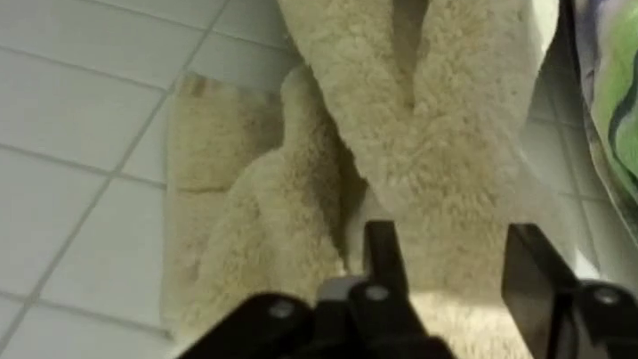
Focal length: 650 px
So how far away from us is pixel <440, 314> in this picture? Measure in cm. Return JSON. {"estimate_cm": 19.8}
So how far away from us is pixel <110, 348> in this picture? Measure in cm. Return JSON. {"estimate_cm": 21.7}
So how far away from us is the beige towel @ <457, 139> in this picture? Measure in cm. Return JSON. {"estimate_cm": 18.5}
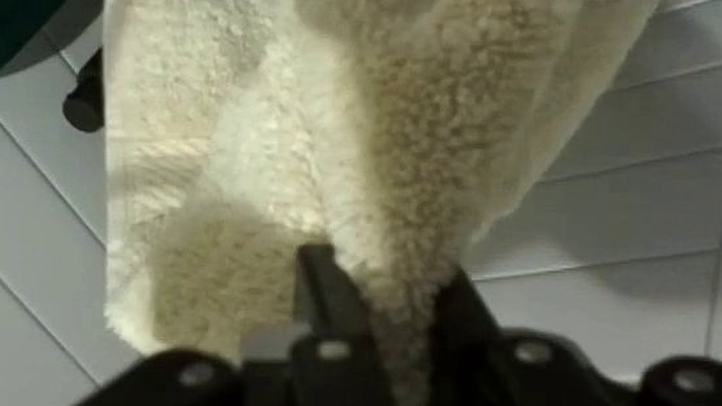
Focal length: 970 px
So how far away from us is pixel <381, 297> in this picture? Measure in cm. Return JSON. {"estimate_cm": 14.9}
So how far away from us is pixel <55, 352> in this picture? Measure in cm. Return JSON. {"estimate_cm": 58.7}
So how far away from us is pixel <393, 265> in this picture? Measure in cm. Return JSON. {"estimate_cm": 14.9}
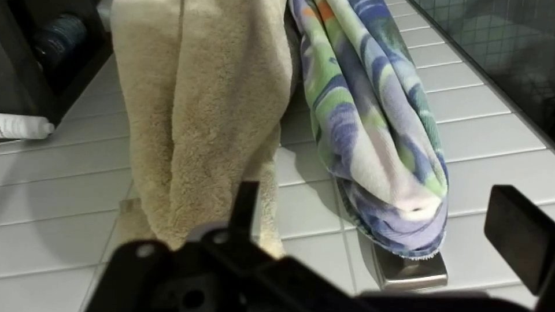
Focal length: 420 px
So how far away from us is the beige towel @ <228, 92> in this picture? Measure in cm. Return JSON. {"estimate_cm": 36.6}
So how far away from us is the metal hook @ <413, 273> in this picture? Measure in cm. Return JSON. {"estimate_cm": 31.3}
So how far away from us is pixel <280, 112> in this picture? Measure in cm. Return JSON. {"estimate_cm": 44.0}
